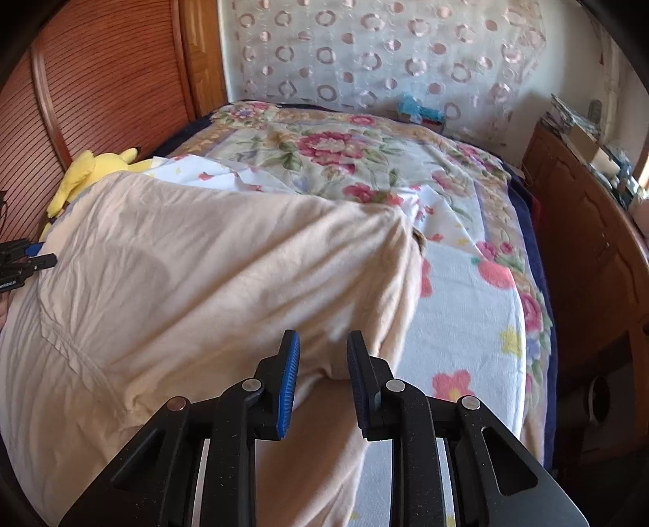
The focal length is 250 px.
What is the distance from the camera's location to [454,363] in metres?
0.204

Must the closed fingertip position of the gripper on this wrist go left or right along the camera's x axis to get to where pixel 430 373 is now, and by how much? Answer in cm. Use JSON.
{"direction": "right", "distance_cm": 9.7}

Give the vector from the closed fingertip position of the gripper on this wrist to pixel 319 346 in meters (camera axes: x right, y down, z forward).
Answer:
(-0.003, 0.022, 0.074)

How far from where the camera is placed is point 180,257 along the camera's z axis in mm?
274

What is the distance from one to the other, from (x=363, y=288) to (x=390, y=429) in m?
0.162

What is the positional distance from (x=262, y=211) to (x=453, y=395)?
29.1cm

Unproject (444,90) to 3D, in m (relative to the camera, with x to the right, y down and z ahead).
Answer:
(0.856, -1.296, 1.229)

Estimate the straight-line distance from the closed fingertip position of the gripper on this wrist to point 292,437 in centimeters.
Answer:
10.3

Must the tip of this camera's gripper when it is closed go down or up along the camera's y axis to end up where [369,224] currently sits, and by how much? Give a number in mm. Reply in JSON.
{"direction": "up", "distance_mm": 94}

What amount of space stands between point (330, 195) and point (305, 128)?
52.9 centimetres

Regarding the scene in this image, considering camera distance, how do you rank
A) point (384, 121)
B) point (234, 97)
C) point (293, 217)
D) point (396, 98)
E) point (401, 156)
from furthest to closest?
1. point (234, 97)
2. point (396, 98)
3. point (384, 121)
4. point (401, 156)
5. point (293, 217)

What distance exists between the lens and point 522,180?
49.35 inches

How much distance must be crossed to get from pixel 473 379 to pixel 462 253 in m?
0.157

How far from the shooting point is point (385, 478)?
0.149 metres

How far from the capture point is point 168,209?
0.317m

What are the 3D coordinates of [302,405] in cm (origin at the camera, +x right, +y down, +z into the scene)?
(-1.5, 10.5, 18.5)

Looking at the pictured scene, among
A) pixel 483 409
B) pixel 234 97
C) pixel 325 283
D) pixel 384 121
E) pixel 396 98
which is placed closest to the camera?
pixel 483 409

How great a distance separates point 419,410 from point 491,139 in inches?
81.76

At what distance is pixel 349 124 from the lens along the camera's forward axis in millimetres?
1030

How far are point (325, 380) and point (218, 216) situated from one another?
24.1 cm

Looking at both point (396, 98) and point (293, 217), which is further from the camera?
point (396, 98)

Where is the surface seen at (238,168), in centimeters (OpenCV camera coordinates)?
(-27.9, -36.1, 75.3)

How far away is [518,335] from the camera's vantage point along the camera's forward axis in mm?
220

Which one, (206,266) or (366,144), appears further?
(366,144)

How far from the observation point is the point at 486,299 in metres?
0.242

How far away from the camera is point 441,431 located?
0.067 metres

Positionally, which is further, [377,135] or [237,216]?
[377,135]
